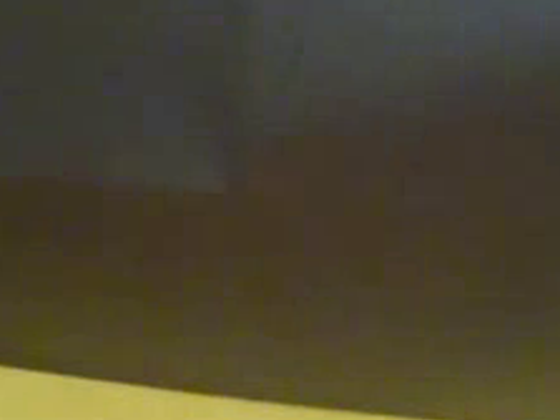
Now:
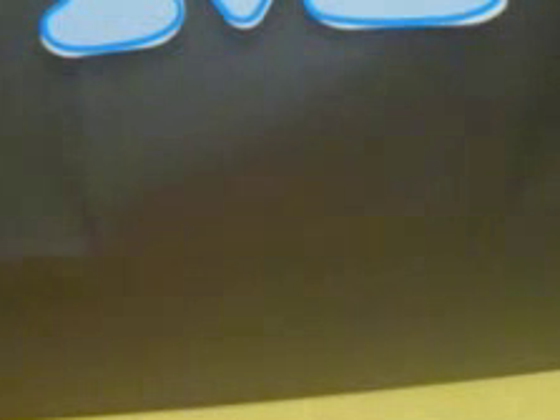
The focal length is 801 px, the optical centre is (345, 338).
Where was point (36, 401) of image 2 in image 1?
[133, 362]
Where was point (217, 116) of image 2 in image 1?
[428, 48]
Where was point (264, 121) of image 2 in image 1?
[488, 65]
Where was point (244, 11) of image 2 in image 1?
out of view
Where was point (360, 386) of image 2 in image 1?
out of view
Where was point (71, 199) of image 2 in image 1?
[224, 123]
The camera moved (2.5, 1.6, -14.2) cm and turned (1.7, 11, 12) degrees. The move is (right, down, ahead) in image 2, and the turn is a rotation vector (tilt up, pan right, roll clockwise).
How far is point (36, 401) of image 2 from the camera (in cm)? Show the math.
In image 1: (133, 362)
Lens distortion: too large to triangulate
Depth ≈ 65.3 cm
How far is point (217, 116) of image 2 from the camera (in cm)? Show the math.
In image 1: (428, 48)
Lens distortion: too large to triangulate
Depth ≈ 56.2 cm
